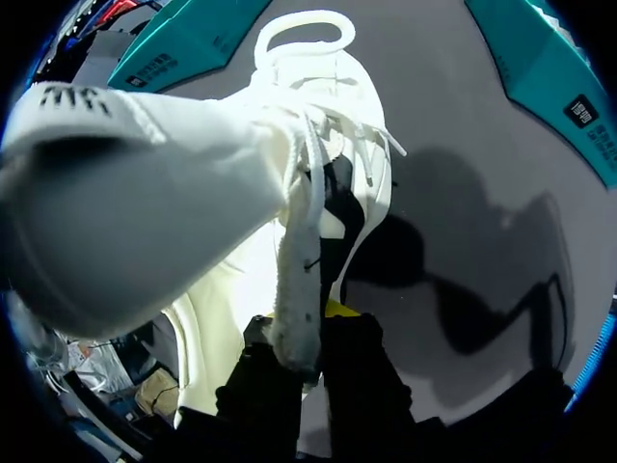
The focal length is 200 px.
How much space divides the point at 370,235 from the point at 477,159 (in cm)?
13.6

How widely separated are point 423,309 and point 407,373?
8.0 cm

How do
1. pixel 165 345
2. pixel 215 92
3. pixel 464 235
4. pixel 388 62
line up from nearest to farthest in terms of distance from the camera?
pixel 464 235
pixel 388 62
pixel 215 92
pixel 165 345

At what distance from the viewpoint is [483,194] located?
14.3cm

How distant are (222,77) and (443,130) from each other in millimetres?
317

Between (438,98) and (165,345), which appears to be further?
(165,345)

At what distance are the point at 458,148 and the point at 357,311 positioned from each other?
0.18m

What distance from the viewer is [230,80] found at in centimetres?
23.4

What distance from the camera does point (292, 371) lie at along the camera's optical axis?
0.194ft

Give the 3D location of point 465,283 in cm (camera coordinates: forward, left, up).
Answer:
(14.6, -14.3, -5.7)

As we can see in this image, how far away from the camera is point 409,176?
16.6cm

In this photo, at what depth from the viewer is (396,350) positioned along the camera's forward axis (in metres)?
0.16

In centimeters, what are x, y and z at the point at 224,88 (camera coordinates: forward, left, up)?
(23.7, 13.2, 20.0)

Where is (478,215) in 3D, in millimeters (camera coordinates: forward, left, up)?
(144, -155, 6)

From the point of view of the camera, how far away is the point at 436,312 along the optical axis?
153mm

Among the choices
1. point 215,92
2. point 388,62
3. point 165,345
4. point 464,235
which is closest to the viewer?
point 464,235

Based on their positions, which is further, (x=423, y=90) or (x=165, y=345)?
(x=165, y=345)

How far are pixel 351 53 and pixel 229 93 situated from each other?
17.3 centimetres

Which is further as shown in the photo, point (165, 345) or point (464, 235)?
point (165, 345)

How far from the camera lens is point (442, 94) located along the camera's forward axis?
154 millimetres

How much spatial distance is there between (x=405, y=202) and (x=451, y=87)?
151mm

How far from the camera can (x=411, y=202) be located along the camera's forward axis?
0.17 metres

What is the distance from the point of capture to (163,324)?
266 millimetres
